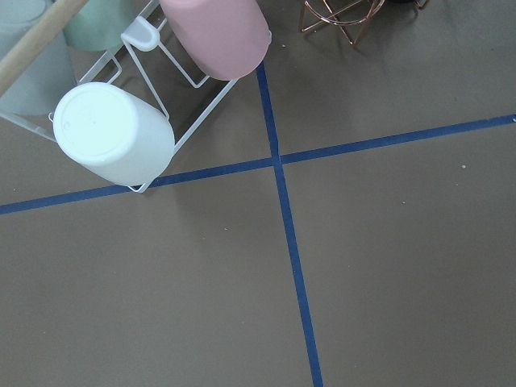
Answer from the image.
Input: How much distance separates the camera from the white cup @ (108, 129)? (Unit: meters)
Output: Roughly 0.255 m from the viewpoint.
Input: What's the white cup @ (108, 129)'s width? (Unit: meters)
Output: About 0.061 m across.
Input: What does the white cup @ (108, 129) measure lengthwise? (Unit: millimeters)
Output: Probably 97 mm.
